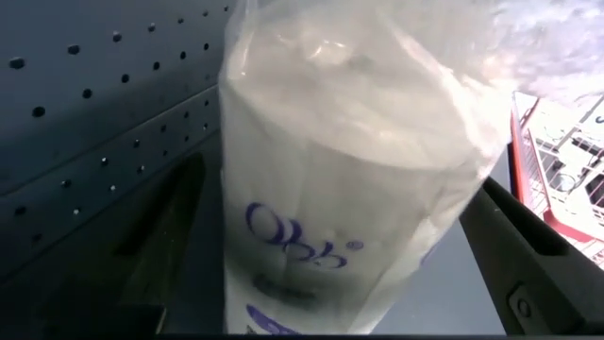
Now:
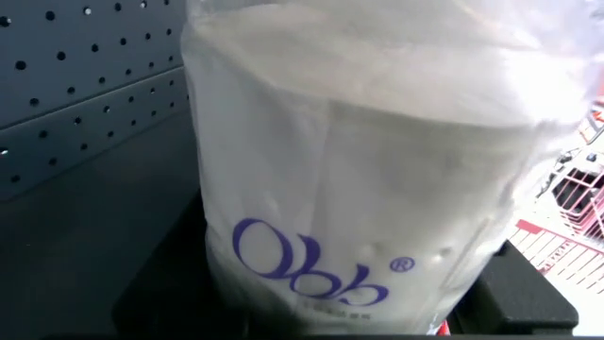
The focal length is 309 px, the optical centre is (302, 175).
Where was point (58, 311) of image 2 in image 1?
out of view
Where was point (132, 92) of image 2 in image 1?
[188, 108]
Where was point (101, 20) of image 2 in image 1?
[164, 35]
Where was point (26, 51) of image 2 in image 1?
[93, 79]
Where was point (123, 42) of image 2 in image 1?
[182, 55]
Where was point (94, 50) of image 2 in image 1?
[156, 68]
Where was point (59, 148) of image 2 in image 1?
[119, 175]
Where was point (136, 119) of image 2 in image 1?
[190, 135]
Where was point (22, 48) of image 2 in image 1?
[89, 76]
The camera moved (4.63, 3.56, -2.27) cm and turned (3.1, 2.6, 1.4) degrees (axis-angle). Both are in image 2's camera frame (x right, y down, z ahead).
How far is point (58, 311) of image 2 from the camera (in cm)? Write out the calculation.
Same point in image 1: out of view, so can't triangulate
Depth by eye: about 16.8 cm
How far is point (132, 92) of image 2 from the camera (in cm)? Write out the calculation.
Same point in image 1: (188, 108)
Lens distortion: small
Corrected for the turn = (188, 108) rotated by (-3.1, -2.6, -1.4) degrees = (172, 127)
Disparity in x = 172 - 132 = 40 px
Pixels from centre = 172 - 302 = -130 px
Depth = (focal length * move right - pixels from centre * move ahead) / disparity = (309 * 4.63 - (-130) * (-2.27)) / 40 = (1430.67 - 295.1) / 40 = 1135.57 / 40 = 28.4 cm
